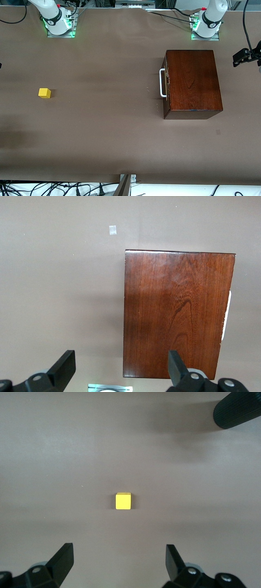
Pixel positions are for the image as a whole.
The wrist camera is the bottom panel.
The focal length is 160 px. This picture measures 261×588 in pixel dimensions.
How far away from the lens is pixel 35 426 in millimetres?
537

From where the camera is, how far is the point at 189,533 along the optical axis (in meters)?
0.587

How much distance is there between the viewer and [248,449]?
21.11 inches

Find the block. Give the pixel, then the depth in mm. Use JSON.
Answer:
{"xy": [123, 500], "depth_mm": 519}

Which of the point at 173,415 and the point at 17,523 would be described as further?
the point at 17,523

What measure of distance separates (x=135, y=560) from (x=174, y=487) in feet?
1.031

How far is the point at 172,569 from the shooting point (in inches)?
4.89

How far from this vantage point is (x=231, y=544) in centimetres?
59.0

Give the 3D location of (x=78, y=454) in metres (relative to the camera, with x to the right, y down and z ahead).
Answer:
(-0.185, -0.124, 0.549)

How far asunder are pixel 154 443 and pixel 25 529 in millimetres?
578

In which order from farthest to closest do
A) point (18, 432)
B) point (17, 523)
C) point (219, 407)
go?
point (17, 523) → point (18, 432) → point (219, 407)

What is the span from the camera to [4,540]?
60.4 centimetres

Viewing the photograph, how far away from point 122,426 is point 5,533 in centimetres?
59.7

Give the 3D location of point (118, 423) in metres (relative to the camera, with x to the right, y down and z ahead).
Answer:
(-0.043, -0.224, 0.531)

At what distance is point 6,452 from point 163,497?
57.7 cm

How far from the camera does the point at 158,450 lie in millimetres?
542

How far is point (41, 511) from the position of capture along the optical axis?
1.915ft
